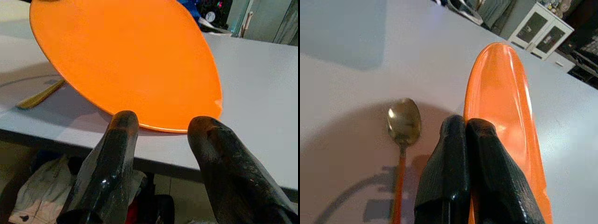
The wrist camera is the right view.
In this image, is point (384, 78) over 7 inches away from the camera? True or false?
True
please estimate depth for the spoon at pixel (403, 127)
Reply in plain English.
Estimated at 8.1 inches.
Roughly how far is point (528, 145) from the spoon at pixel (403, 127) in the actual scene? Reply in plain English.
Approximately 5.5 inches.
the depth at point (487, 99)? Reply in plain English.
The camera is 6.5 inches from point (487, 99).
